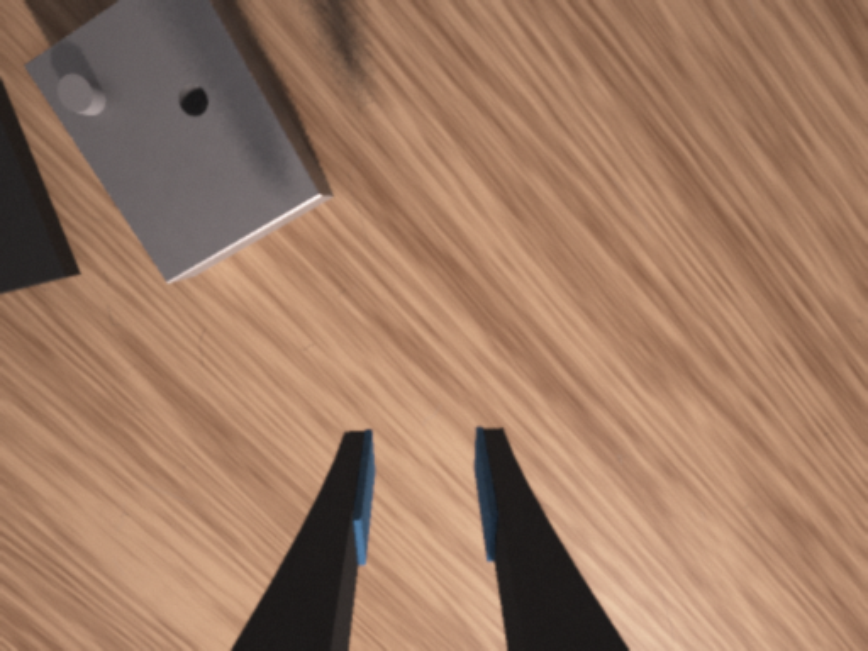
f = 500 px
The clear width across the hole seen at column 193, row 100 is 1 centimetre.
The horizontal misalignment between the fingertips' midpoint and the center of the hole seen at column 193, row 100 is 14 centimetres.
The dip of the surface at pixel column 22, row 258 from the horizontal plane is 0°.
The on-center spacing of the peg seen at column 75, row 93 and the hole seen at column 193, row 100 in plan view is 4 centimetres.
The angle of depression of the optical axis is 76°.
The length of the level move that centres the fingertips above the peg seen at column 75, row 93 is 17 centimetres.
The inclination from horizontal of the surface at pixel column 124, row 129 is 0°.
